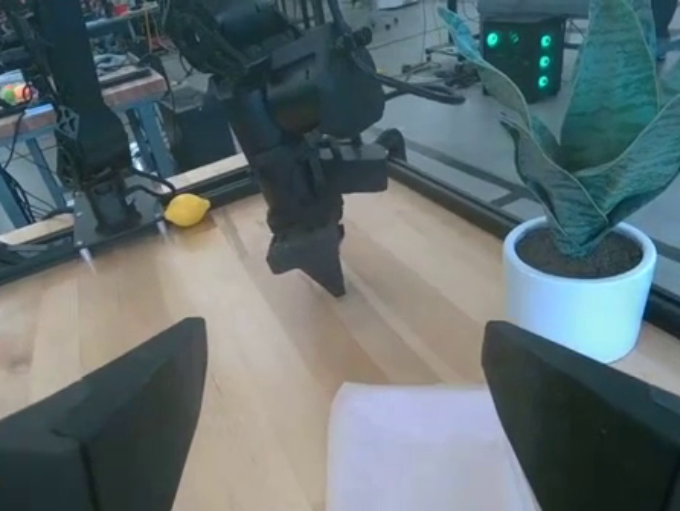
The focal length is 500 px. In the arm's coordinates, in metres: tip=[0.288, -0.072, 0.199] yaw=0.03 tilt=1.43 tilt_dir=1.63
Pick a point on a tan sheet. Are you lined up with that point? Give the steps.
Tan sheet: at (421, 458)
Spot straight below the gripper: below the image
Gap right in the image ~ 0.024 m
Gap up in the image ~ 0.124 m
Image right, in the arm's axes = (cos(yaw), sin(yaw)) = (cos(0.03), sin(0.03)) = (1.000, 0.030)
Image up, in the arm's axes = (-sin(yaw), cos(yaw)) = (-0.030, 1.000)
Move = gap right * image right + gap up * image up = 0.024 * (1.000, 0.030) + 0.124 * (-0.030, 1.000) = (0.020, 0.125) m
New position = tip + move = (0.288, -0.072) + (0.020, 0.125) = (0.308, 0.053) m
Distance to move = sqrt(0.020**2 + 0.125**2) = 0.127 m
Lined up (within 0.02 m)? 0.127 >= 0.02, so no
